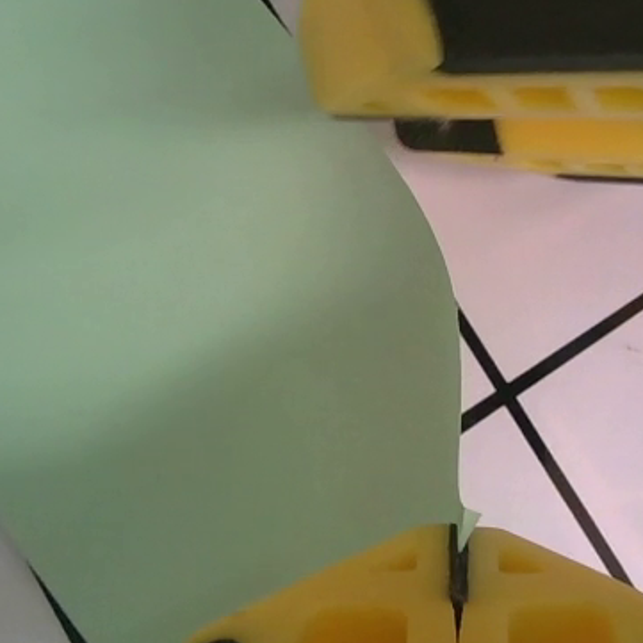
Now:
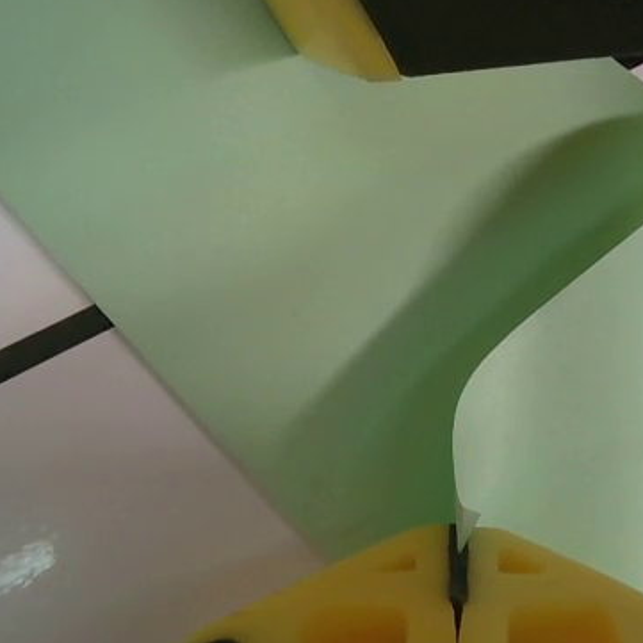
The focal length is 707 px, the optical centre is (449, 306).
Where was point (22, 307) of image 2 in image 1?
out of view
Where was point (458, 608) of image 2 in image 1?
on the gripper
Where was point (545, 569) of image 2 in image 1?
on the gripper
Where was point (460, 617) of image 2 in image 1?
on the gripper
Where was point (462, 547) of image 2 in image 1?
on the gripper
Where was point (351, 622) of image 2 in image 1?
on the gripper
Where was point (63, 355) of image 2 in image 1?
out of view
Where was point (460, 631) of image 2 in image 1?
on the gripper
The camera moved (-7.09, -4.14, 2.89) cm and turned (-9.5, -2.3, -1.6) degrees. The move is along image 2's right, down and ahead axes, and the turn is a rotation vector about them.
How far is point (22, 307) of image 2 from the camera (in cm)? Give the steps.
In image 1: out of view, so can't triangulate
Depth ≈ 9.3 cm
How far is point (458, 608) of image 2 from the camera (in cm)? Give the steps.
In image 1: it moves with the camera, so can't triangulate
Depth ≈ 7.0 cm
